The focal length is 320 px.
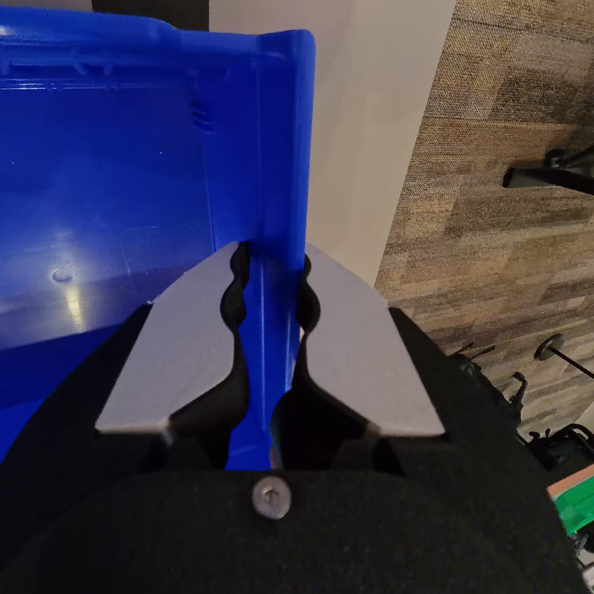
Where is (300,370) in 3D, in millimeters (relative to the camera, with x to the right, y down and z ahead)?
(0, 17, 76)

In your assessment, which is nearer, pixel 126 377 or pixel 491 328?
pixel 126 377

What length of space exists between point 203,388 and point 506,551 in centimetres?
5.6

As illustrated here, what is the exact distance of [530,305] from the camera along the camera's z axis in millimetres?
2074

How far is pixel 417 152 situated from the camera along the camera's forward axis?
3.632 ft

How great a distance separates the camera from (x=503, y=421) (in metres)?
0.07

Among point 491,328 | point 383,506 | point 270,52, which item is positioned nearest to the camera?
point 383,506

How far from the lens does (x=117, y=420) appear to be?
0.204 feet

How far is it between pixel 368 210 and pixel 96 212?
17.8cm

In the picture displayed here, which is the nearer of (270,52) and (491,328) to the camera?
(270,52)

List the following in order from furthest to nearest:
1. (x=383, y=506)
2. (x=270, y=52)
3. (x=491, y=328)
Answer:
(x=491, y=328)
(x=270, y=52)
(x=383, y=506)

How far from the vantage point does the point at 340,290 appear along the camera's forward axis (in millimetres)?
102

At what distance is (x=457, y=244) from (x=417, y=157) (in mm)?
519

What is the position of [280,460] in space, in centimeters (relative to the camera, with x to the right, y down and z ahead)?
(-0.9, 7.5, 15.5)

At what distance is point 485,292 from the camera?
178.9 centimetres

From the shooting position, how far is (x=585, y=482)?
5.581 feet

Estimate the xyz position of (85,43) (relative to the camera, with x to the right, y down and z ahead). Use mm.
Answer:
(-47, -56, 63)

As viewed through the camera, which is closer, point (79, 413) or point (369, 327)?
point (79, 413)

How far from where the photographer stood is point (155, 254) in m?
0.18

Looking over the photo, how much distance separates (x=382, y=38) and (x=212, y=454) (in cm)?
23.1

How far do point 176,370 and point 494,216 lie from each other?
168.3 cm

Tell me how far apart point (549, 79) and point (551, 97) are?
71 mm

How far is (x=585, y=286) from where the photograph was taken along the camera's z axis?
7.277 ft
